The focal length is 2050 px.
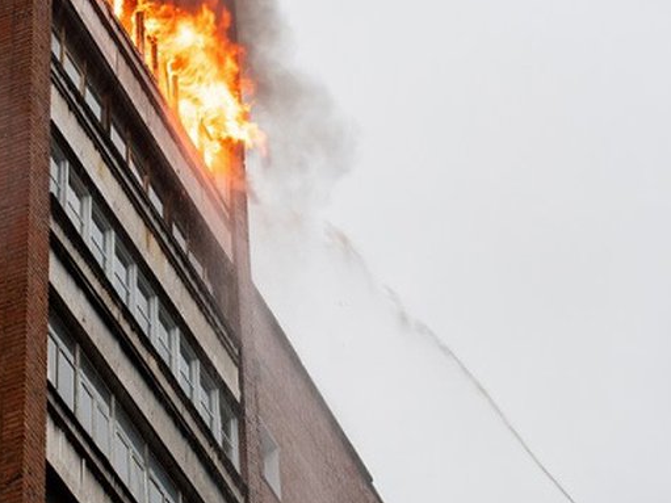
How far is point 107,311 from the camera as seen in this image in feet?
91.5

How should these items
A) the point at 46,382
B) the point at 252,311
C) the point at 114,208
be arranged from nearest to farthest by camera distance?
1. the point at 46,382
2. the point at 114,208
3. the point at 252,311

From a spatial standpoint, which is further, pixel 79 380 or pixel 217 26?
pixel 217 26

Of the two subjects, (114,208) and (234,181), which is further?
(234,181)

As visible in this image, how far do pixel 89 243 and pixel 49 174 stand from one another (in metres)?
1.56

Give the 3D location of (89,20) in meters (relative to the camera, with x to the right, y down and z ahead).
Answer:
(-3.85, -3.62, 32.02)

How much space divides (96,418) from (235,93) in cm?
1244

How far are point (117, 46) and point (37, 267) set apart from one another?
7.86 m

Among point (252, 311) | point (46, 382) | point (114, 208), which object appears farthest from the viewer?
point (252, 311)

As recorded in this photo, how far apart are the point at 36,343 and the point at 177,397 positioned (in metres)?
5.12

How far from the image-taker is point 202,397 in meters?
31.8

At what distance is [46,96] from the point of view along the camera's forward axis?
28668 millimetres

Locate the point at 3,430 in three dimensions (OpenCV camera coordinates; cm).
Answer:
(-386, 207, 2363)

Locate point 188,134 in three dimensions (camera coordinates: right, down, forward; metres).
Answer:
(-2.54, -2.02, 35.24)

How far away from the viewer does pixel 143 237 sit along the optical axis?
30.9 m

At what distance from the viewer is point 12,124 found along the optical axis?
27668 millimetres

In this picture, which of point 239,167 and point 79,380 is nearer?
point 79,380

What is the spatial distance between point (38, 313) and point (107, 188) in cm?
507

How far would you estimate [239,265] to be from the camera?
35.4 meters

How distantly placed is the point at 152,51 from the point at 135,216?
5797mm

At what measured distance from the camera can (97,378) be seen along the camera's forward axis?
27.3 metres

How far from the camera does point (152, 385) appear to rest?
2876 cm

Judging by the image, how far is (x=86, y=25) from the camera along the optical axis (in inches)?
1245
